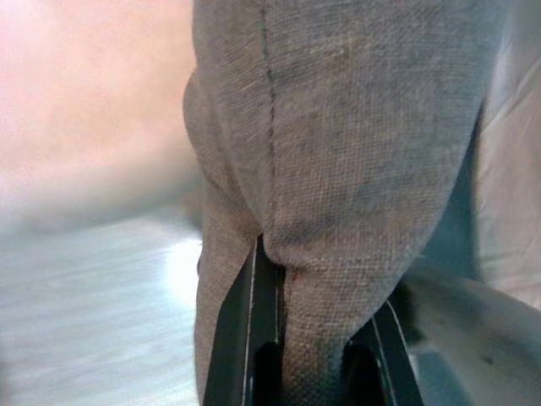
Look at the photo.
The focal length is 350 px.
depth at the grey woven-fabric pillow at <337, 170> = 6.8 centimetres
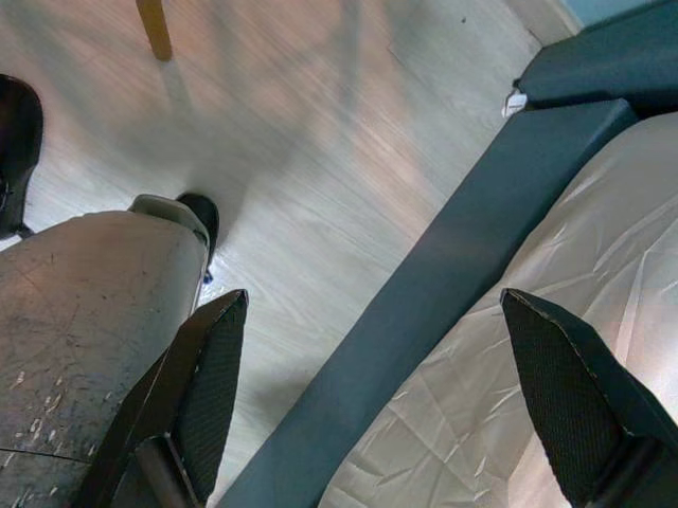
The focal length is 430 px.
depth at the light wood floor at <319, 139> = 66.0 centimetres
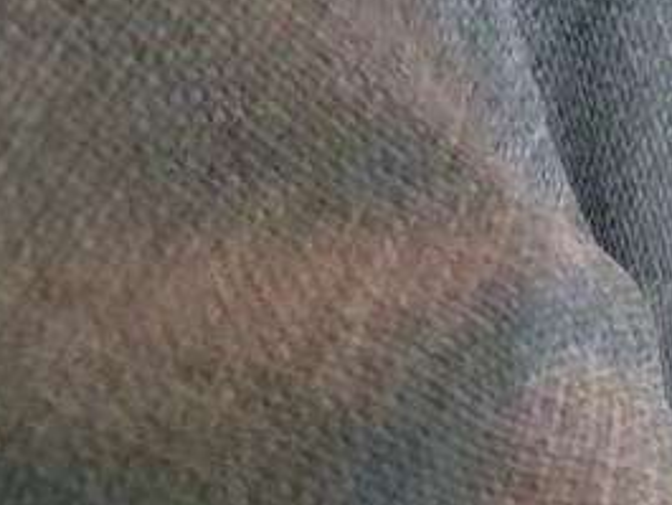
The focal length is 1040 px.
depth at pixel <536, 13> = 7.8 centimetres
